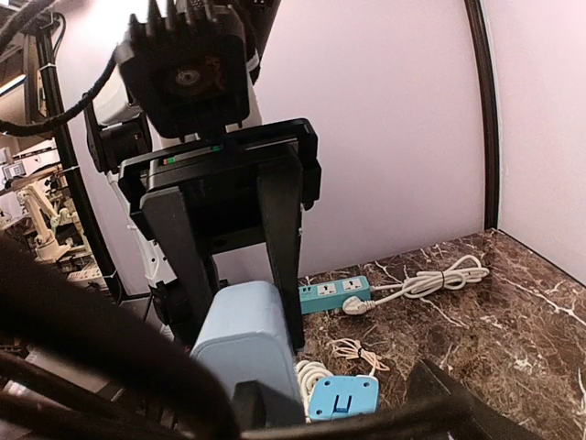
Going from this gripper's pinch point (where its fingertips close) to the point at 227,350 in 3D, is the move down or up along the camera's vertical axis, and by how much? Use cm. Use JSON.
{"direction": "up", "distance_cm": 1.7}

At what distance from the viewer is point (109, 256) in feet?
2.300

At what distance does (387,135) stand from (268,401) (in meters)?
0.672

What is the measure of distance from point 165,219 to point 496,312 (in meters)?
0.541

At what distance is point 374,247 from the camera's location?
2.445 feet

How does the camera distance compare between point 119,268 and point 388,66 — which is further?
point 119,268

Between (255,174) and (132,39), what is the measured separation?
0.084 meters

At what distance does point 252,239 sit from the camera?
17.6 cm

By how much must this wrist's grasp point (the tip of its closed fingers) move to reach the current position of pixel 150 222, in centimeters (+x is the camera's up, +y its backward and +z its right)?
(5.1, -3.2, -5.7)

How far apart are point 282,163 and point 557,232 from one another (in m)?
0.695

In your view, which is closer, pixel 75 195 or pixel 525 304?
pixel 525 304

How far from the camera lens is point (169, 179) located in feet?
0.434

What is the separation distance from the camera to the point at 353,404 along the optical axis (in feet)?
0.830

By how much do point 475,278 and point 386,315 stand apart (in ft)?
0.639

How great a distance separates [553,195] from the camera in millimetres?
498

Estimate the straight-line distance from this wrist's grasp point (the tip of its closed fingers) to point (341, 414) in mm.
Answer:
205

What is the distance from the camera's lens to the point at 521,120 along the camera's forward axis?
550 mm

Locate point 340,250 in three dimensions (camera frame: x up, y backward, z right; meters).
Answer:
(-0.071, -0.739, 0.133)

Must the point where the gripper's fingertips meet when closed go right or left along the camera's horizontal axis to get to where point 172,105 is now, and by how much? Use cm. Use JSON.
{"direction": "left", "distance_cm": 3.6}

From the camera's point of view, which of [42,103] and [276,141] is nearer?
[276,141]

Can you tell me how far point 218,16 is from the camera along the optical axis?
66 mm

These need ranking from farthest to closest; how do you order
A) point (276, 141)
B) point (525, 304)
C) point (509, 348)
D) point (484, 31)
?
point (484, 31) > point (525, 304) > point (509, 348) > point (276, 141)

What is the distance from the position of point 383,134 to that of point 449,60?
0.859 feet

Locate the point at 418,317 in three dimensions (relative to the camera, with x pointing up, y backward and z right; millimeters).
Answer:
(-165, -487, 230)

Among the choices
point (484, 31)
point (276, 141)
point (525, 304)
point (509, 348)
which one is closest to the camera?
point (276, 141)

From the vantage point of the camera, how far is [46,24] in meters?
0.473

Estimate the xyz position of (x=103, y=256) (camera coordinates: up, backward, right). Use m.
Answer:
(-0.087, -0.686, -0.449)
